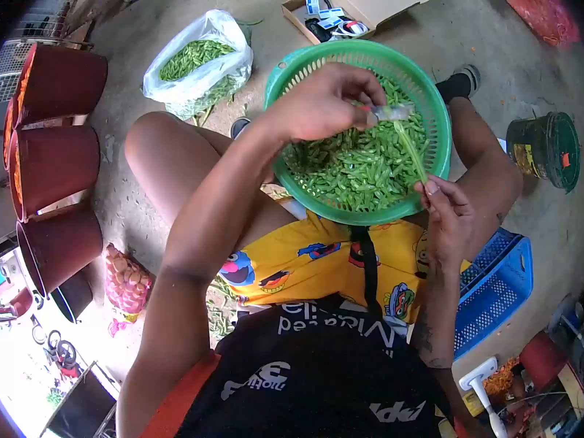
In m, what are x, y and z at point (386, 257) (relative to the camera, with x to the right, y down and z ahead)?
(0.175, 0.071, 0.385)

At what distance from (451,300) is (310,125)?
1.025 ft

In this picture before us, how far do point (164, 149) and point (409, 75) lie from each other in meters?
0.430

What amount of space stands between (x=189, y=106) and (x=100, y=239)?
1.043 meters

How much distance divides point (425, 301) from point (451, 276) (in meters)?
0.071

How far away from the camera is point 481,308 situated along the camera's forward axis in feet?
2.126

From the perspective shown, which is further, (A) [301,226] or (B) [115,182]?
(B) [115,182]

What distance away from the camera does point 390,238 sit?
0.396m

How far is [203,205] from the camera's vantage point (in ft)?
0.798

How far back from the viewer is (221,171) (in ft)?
0.766

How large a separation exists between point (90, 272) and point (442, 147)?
2013 millimetres

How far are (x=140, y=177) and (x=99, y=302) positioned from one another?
1797mm

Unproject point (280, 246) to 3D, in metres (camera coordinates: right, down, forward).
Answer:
(-0.019, 0.045, 0.367)

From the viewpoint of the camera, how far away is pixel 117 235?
0.957 metres

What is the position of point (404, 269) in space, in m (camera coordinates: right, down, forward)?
(0.201, 0.091, 0.358)

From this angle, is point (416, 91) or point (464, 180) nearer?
point (416, 91)

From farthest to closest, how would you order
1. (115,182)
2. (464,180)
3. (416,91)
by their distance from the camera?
(115,182)
(464,180)
(416,91)

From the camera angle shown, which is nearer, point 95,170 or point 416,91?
point 416,91

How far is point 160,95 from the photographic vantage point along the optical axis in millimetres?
556

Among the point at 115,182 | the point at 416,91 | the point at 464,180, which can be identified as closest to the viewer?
the point at 416,91

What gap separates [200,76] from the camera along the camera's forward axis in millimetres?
525

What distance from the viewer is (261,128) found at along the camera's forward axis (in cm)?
21.0

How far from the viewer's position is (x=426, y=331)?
28.9cm
